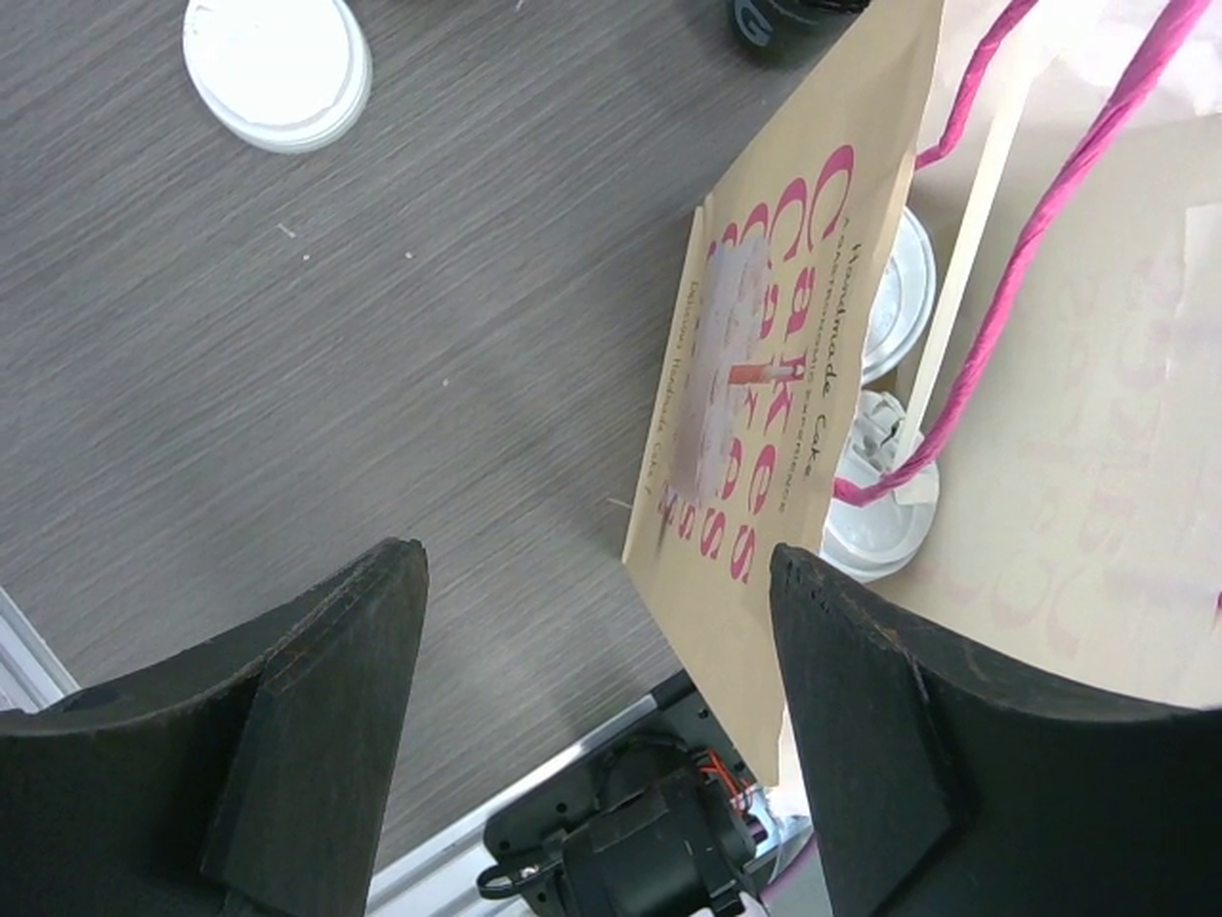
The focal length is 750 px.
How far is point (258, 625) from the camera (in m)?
0.097
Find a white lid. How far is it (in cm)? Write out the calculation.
Position in the image: (902, 310)
Edges: (879, 377), (926, 234)
Size in pixels = √((926 − 879)² + (377 − 234)²) = 151 px
Real size ≈ 6.1 cm
Distance = focal length × real size ÷ size in pixels = 750 × 6.1 ÷ 151 = 30.3 cm
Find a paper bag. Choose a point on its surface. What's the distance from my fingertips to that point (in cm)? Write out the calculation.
Where the fingertips would meet: pixel (595, 554), depth ≈ 14.9 cm
Paper bag: pixel (795, 230), depth ≈ 23.7 cm
Ahead = object depth − fingertip depth = 23.7 − 14.9 = 8.8 cm
Right of the fingertips ≈ 6.1 cm
Down from the fingertips ≈ -9.2 cm
Total distance = √(ahead² + right² + down²) = √(8.8² + 6.1² + (-9.2)²) = 14.1 cm
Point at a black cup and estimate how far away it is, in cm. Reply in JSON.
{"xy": [787, 33], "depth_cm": 37.1}
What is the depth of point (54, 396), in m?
0.407
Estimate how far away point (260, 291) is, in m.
0.411
